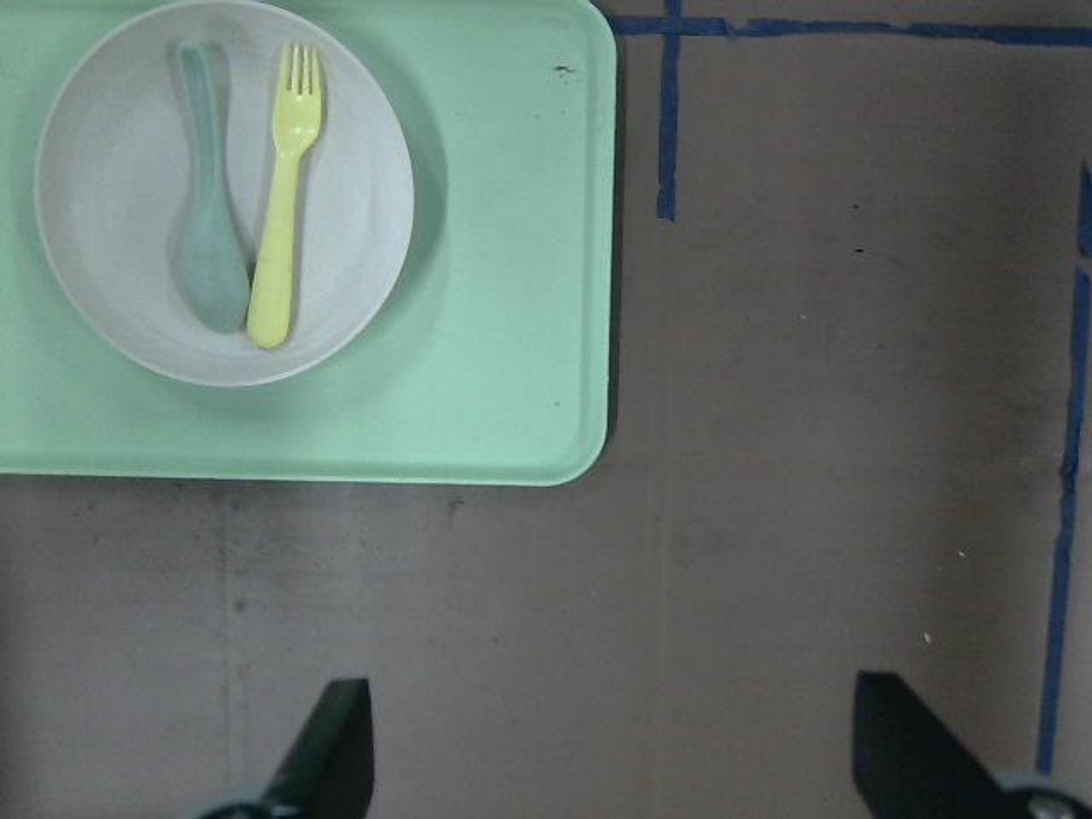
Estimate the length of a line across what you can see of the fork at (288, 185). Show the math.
True span ~ 15.8 cm
Opposite edges: (269, 346), (306, 46)
Span in the image = sqrt((306 - 269)**2 + (346 - 46)**2) = 302 px
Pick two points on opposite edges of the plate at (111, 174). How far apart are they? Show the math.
True span ~ 19.2 cm
Opposite edges: (36, 192), (412, 192)
Span in the image = 412 - 36 = 376 px
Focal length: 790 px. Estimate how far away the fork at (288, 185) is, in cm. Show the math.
Distance = focal length * true span / span in the image = 790 * 15.8 / 302 = 41.3 cm
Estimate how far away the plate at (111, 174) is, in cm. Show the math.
Distance = focal length * true span / span in the image = 790 * 19.2 / 376 = 40.3 cm
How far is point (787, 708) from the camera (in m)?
0.46
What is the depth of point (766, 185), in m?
0.43
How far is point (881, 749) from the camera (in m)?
0.13
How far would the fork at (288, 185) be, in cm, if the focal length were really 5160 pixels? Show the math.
Distance = focal length * true span / span in the image = 5160 * 15.8 / 302 = 270.0 cm
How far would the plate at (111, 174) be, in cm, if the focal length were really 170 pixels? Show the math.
Distance = focal length * true span / span in the image = 170 * 19.2 / 376 = 8.7 cm
